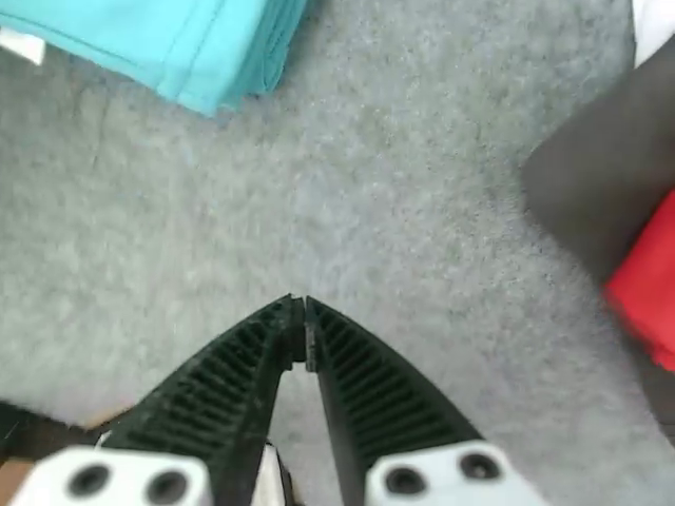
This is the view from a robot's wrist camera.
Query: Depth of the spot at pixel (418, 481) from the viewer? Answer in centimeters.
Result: It's about 7.4 centimeters away.
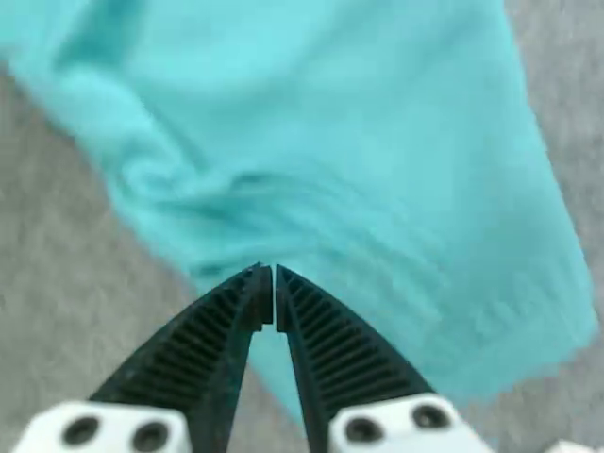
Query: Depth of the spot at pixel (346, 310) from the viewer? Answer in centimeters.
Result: It's about 10.9 centimeters away.
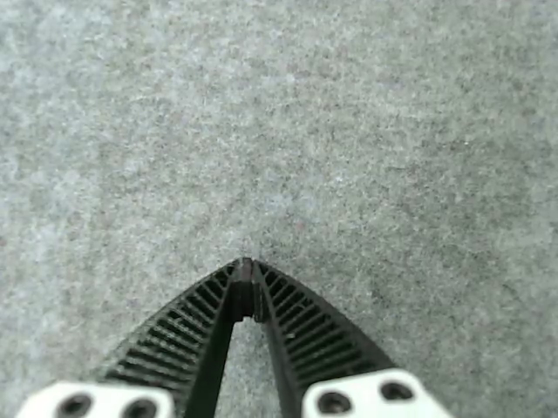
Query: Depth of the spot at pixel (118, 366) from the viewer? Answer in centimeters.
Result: It's about 8.1 centimeters away.
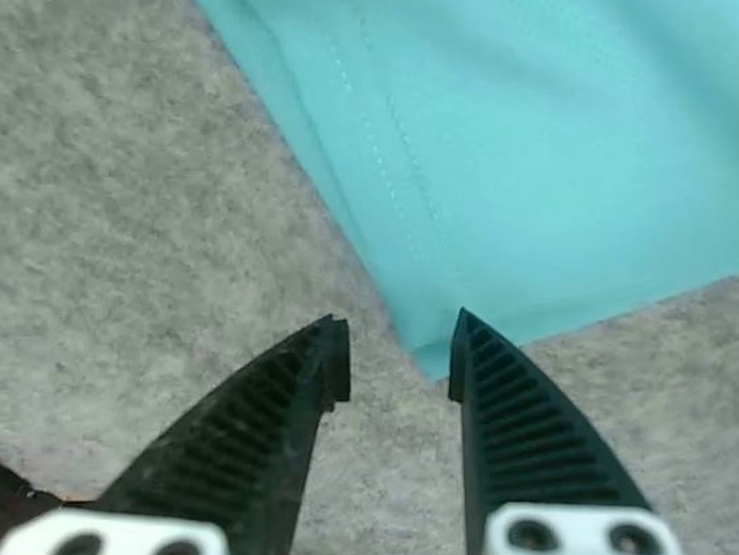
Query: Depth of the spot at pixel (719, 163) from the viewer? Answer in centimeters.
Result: It's about 11.6 centimeters away.
